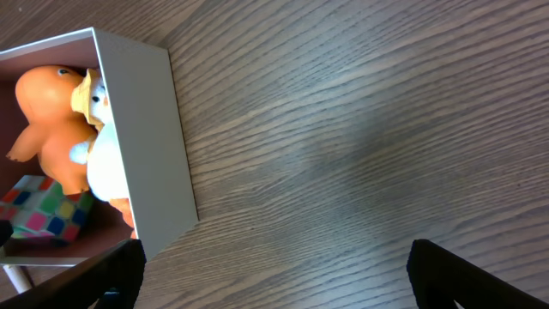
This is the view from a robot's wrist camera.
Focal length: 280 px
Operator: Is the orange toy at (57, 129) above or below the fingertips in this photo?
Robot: above
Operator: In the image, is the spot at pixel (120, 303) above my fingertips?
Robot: no
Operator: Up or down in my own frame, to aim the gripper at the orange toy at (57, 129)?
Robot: down
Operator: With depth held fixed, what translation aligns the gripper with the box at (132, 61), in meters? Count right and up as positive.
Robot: (-0.119, 0.045)
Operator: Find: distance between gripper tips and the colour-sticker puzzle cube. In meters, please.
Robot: 0.299
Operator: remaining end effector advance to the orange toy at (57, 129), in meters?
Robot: 0.187
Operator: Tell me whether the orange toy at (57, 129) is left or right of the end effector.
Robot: left
